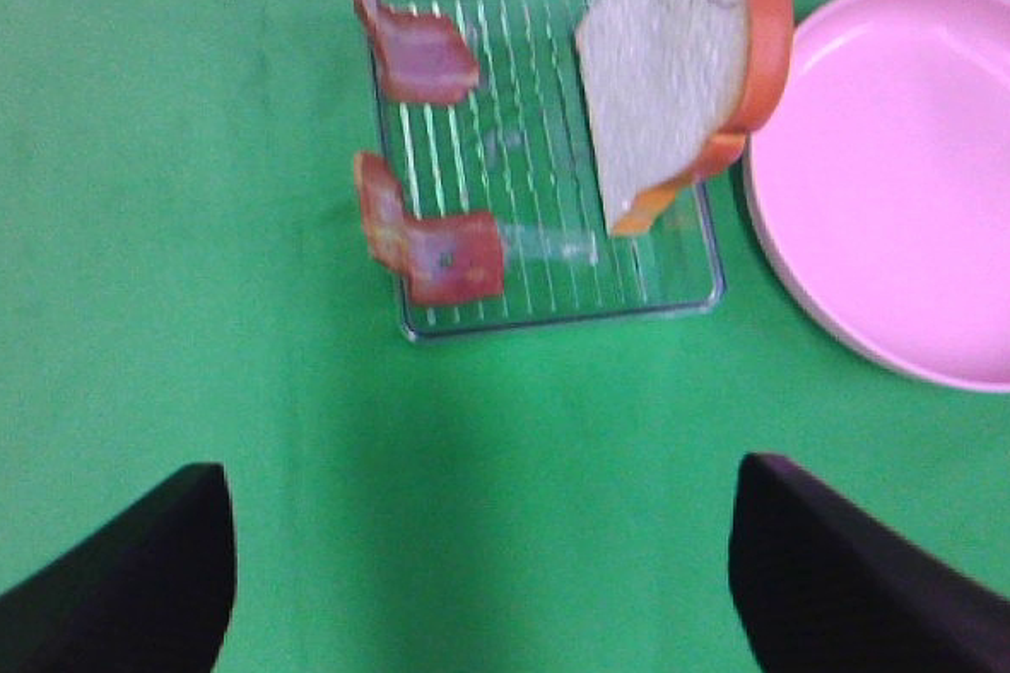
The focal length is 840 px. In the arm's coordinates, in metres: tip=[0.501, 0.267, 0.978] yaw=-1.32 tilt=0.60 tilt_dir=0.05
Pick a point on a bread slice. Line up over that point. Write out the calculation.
Bread slice: pixel (682, 43)
Where the gripper would land: (389, 499)
Offset right in the image ~ 0.103 m
Offset up in the image ~ 0.174 m
Image right, in the arm's axes = (cos(yaw), sin(yaw)) = (cos(-1.32), sin(-1.32)) = (0.248, -0.969)
Image up, in the arm's axes = (-sin(yaw), cos(yaw)) = (0.969, 0.248)
Move = offset right * image right + offset up * image up = 0.103 * (0.248, -0.969) + 0.174 * (0.969, 0.248) = (0.194, -0.057) m
Goal = tip + move = (0.501, 0.267) + (0.194, -0.057) = (0.695, 0.210) m
Distance to move = sqrt(0.194**2 + (-0.057)**2) = 0.202 m
Already lined up (within 0.02 m)? 0.202 >= 0.02, so no
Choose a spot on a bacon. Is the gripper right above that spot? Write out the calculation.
Bacon: pixel (428, 65)
Where the gripper would land: (389, 499)
Offset right in the image ~ 0.012 m
Offset up in the image ~ 0.205 m
Image right, in the arm's axes = (cos(yaw), sin(yaw)) = (cos(-1.32), sin(-1.32)) = (0.248, -0.969)
Image up, in the arm's axes = (-sin(yaw), cos(yaw)) = (0.969, 0.248)
Move = offset right * image right + offset up * image up = 0.012 * (0.248, -0.969) + 0.205 * (0.969, 0.248) = (0.202, 0.039) m
Goal = tip + move = (0.501, 0.267) + (0.202, 0.039) = (0.703, 0.306) m
Distance to move = sqrt(0.202**2 + 0.039**2) = 0.206 m
Lined up (within 0.02 m)? 0.206 >= 0.02, so no
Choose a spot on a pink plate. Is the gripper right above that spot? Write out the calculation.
Pink plate: pixel (887, 164)
Where the gripper would land: (389, 499)
Offset right in the image ~ 0.246 m
Offset up in the image ~ 0.168 m
Image right, in the arm's axes = (cos(yaw), sin(yaw)) = (cos(-1.32), sin(-1.32)) = (0.248, -0.969)
Image up, in the arm's axes = (-sin(yaw), cos(yaw)) = (0.969, 0.248)
Move = offset right * image right + offset up * image up = 0.246 * (0.248, -0.969) + 0.168 * (0.969, 0.248) = (0.224, -0.197) m
Goal = tip + move = (0.501, 0.267) + (0.224, -0.197) = (0.725, 0.070) m
Distance to move = sqrt(0.224**2 + (-0.197)**2) = 0.298 m
Lined up (within 0.02 m)? 0.298 >= 0.02, so no
